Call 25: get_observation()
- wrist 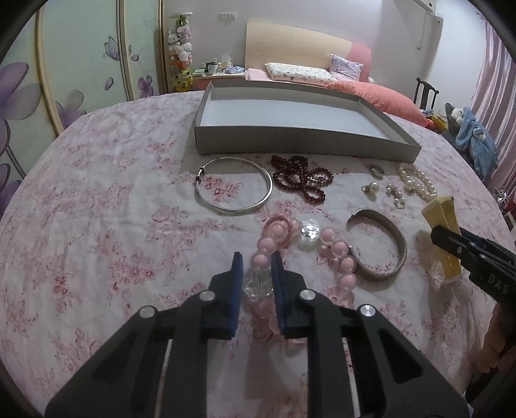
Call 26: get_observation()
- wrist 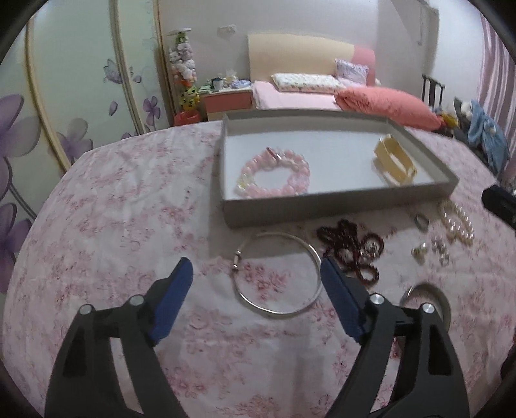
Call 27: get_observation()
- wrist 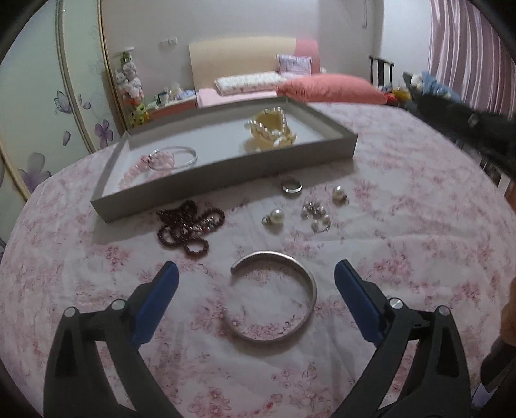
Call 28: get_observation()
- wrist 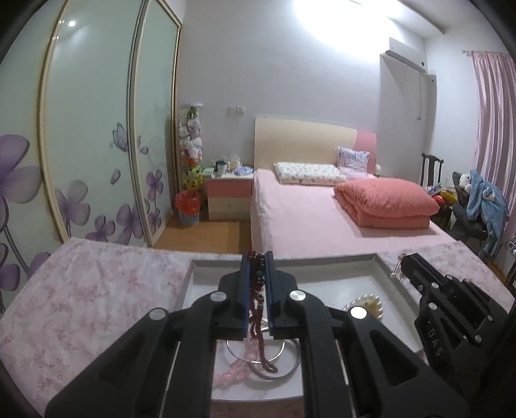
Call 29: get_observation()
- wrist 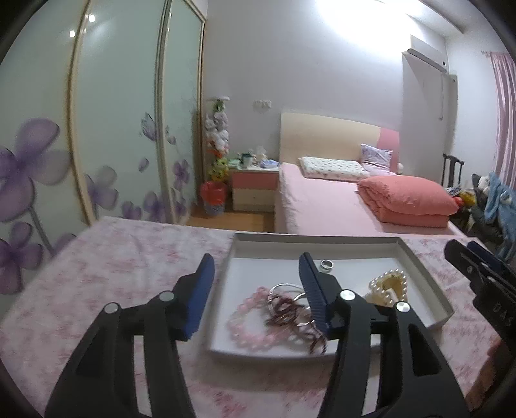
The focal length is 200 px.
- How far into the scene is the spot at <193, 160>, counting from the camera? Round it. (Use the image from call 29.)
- 77 inches
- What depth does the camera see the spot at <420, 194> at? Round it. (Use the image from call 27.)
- 7 inches
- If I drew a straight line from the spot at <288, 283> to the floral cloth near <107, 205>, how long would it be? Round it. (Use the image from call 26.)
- 9 inches
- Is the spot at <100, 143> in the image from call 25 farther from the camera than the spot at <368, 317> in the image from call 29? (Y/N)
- Y
